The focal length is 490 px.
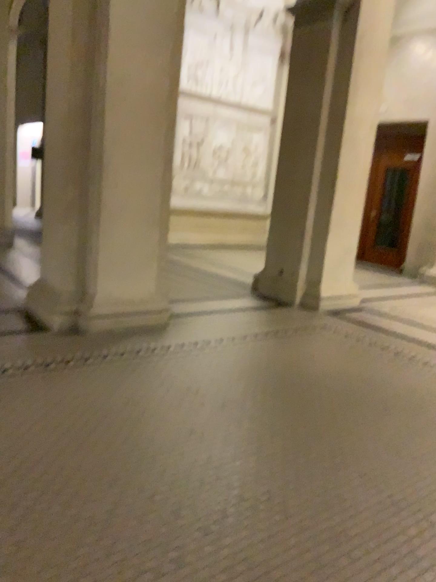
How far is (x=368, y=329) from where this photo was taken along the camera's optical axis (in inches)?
185

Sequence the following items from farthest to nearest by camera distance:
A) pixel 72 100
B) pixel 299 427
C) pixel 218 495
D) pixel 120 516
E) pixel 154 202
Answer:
pixel 154 202 > pixel 72 100 > pixel 299 427 > pixel 218 495 > pixel 120 516

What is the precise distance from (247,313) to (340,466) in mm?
2696

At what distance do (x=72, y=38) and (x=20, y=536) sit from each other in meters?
3.27

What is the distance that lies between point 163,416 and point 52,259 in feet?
5.88

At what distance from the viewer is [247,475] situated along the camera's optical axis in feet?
6.76

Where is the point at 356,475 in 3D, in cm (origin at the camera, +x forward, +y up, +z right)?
(214, -84, 61)

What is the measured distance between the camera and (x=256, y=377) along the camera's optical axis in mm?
3197

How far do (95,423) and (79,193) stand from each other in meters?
1.96

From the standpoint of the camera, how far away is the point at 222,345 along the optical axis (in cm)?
381

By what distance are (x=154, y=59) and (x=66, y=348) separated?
7.32ft

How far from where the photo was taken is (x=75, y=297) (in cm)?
377

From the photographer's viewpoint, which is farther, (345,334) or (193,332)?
(345,334)

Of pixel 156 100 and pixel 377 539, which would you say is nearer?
pixel 377 539

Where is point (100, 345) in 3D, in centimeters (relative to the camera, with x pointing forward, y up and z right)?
(352, -44, -85)

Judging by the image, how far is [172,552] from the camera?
1584 mm

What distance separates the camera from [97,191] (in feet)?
11.8

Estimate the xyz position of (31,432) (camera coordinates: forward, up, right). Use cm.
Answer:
(223, -67, -85)

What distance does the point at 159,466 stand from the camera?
2059 mm

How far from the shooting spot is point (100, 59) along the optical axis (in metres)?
3.47

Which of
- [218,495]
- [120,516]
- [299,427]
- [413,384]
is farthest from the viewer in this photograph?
[413,384]

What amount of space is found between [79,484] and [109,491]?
0.40ft

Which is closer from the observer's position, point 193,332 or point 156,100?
point 156,100
